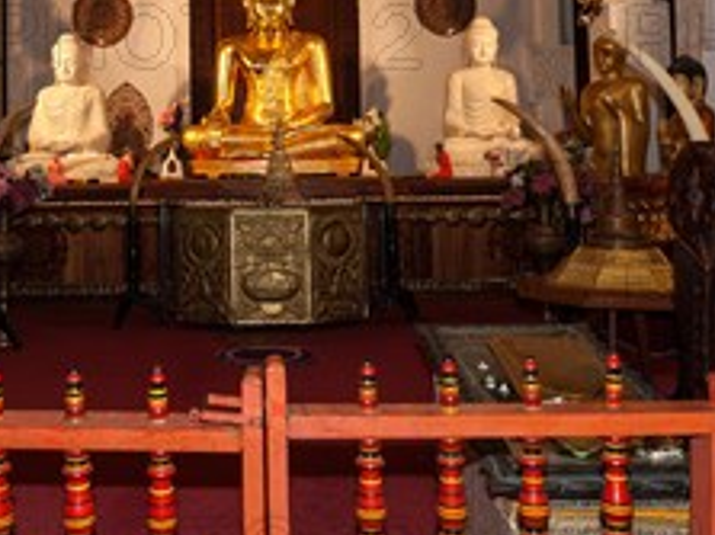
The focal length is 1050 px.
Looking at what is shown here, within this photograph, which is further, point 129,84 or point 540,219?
point 129,84

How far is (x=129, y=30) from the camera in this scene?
442 inches

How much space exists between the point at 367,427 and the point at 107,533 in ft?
4.80

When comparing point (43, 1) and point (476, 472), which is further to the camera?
point (43, 1)

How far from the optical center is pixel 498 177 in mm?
7610

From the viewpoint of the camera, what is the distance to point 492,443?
2.79 m

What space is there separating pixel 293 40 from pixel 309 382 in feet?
16.2

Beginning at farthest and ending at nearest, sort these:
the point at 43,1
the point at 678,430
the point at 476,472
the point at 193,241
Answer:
the point at 43,1 > the point at 193,241 > the point at 476,472 > the point at 678,430

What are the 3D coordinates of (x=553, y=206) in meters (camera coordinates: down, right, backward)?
(-0.39, 1.19, -6.51)

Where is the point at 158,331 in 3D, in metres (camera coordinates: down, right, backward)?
(0.37, -1.19, -6.27)

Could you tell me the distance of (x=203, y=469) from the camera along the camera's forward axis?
356cm

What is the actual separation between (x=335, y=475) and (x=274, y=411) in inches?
67.2

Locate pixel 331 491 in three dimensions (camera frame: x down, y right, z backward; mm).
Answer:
(693, -88, -3431)

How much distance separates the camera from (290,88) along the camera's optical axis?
352 inches

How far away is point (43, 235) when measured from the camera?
703 centimetres

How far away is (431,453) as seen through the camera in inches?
148

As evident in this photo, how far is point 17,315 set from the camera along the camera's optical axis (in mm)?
6872

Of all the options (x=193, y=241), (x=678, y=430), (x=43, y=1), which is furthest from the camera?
(x=43, y=1)

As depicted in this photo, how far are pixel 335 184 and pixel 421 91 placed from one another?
5.14m

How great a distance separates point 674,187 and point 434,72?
337 inches

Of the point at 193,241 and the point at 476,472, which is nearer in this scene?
the point at 476,472

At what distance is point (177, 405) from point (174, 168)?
5.41m

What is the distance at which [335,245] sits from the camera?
6.06 metres
